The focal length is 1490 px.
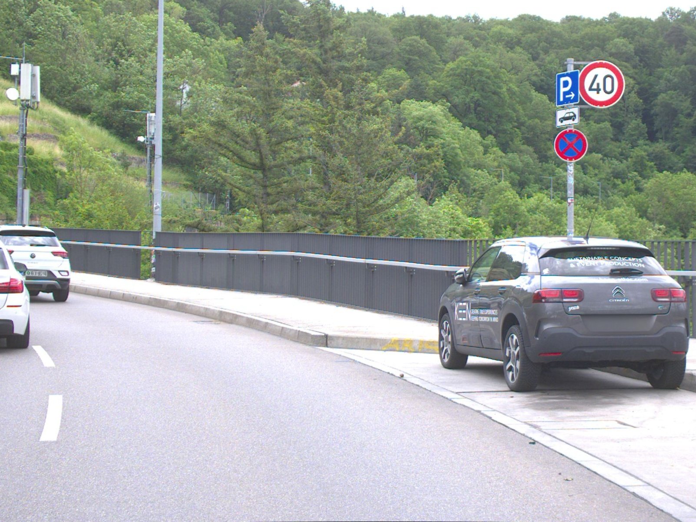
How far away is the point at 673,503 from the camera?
8440 millimetres

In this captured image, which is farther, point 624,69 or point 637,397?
point 624,69

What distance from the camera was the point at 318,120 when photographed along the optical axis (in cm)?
5444

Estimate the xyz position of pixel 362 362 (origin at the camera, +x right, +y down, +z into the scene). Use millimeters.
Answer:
(167, 1193, 17609)

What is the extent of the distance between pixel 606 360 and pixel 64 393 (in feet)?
16.6

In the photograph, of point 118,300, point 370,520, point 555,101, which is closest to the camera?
point 370,520

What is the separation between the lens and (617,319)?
45.1 feet

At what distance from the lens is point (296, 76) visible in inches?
1902

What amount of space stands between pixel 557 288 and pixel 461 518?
6087 millimetres

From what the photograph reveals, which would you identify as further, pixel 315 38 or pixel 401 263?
pixel 315 38

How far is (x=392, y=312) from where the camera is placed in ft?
83.4

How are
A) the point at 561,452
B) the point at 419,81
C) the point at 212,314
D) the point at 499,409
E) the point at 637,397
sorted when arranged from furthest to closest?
the point at 419,81, the point at 212,314, the point at 637,397, the point at 499,409, the point at 561,452

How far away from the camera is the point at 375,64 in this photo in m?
48.5

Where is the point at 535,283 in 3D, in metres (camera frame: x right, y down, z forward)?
(1.81, 0.22, 14.32)

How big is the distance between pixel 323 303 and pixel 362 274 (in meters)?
0.97

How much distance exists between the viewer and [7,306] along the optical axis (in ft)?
57.9

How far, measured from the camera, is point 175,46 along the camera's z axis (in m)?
39.7

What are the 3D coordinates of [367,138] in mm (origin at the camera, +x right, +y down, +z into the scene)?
(531, -3332, 40804)

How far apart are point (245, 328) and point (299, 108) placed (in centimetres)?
3010

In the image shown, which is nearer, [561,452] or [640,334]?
[561,452]

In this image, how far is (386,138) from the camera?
4084 centimetres

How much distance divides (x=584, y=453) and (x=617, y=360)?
358 centimetres

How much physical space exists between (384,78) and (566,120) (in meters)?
30.1
